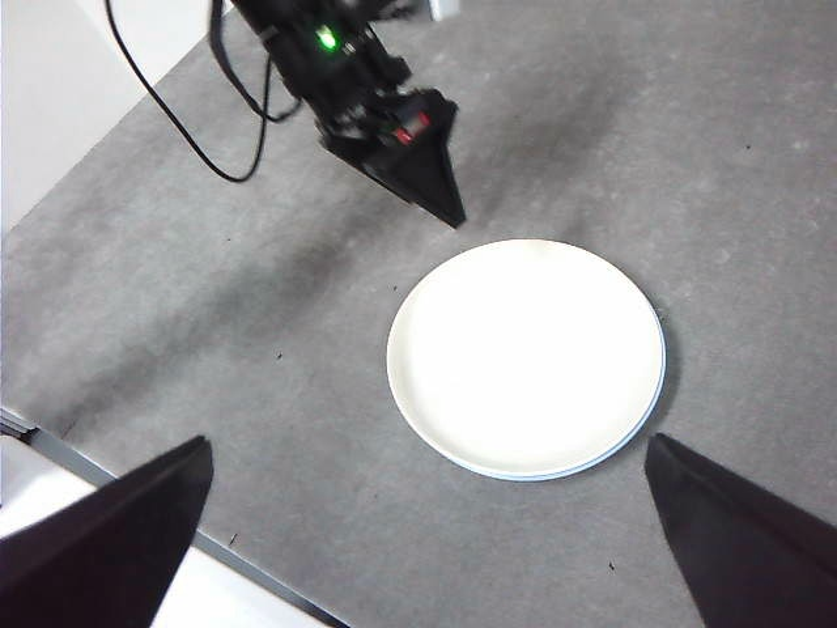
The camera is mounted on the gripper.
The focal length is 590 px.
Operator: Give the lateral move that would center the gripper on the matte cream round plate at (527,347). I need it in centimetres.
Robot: 7.8 cm to the right
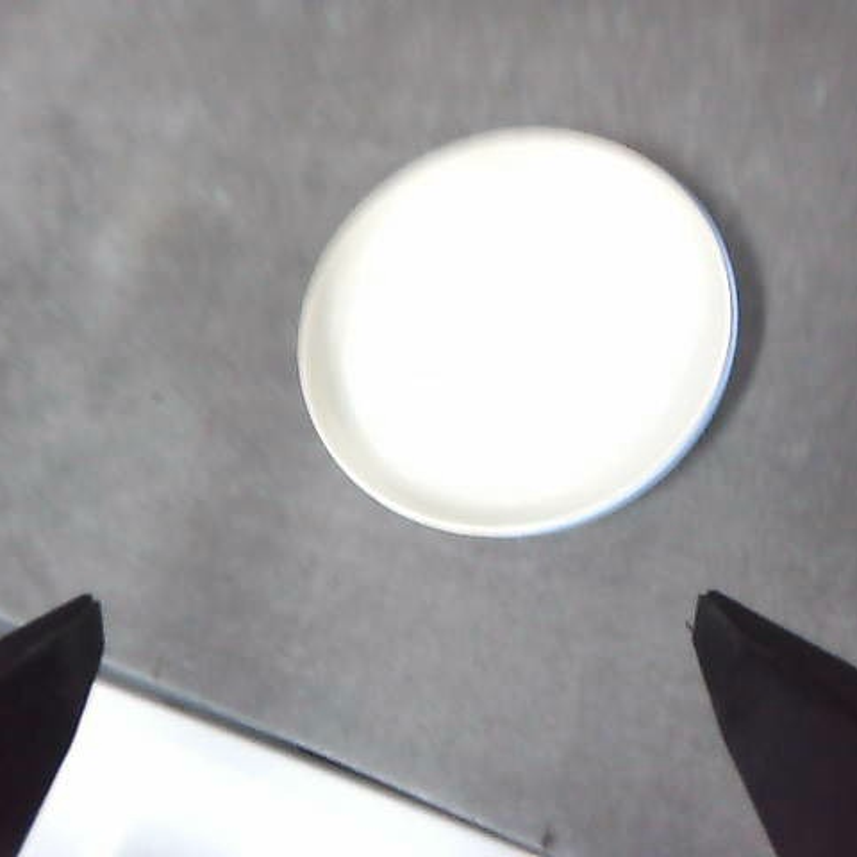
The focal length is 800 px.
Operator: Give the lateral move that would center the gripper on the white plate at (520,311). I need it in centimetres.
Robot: 6.1 cm to the right
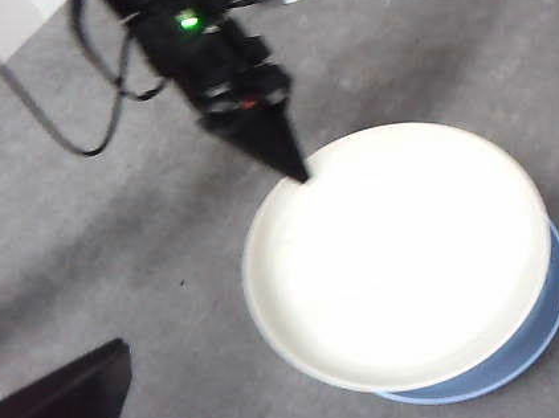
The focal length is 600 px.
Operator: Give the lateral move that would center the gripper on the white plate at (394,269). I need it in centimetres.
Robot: 2.8 cm to the right
